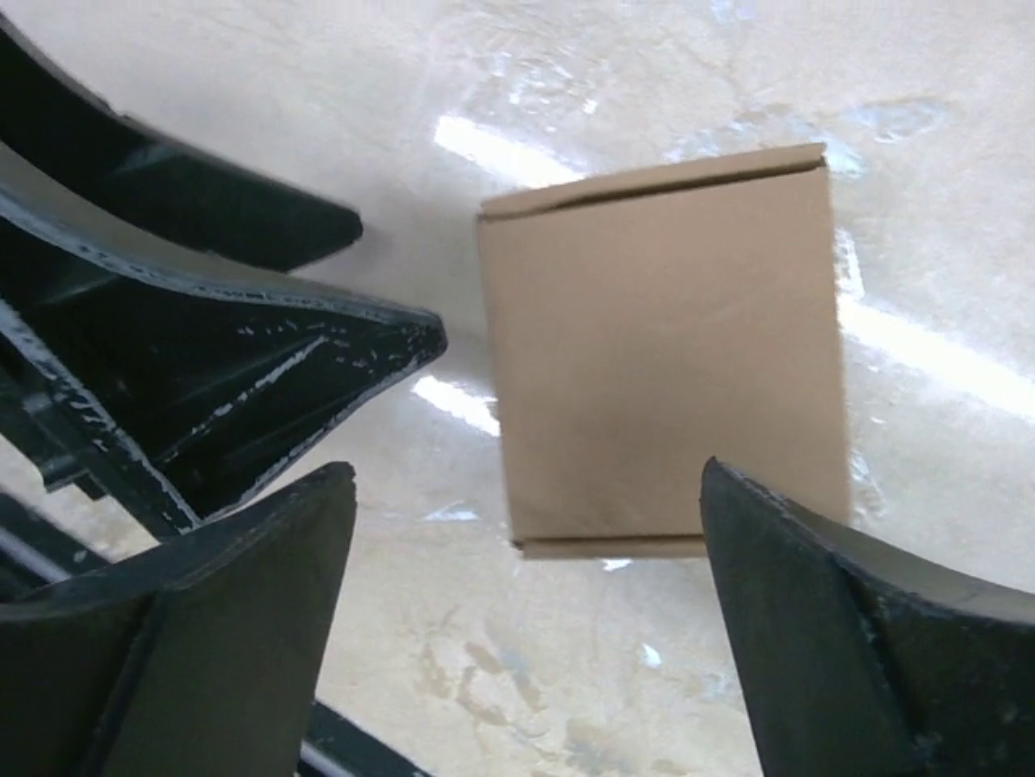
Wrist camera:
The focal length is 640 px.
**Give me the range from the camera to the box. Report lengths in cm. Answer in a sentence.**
The depth of the box is 18.3 cm.

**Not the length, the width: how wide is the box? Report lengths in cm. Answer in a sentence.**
For the box, the width is 9.9 cm.

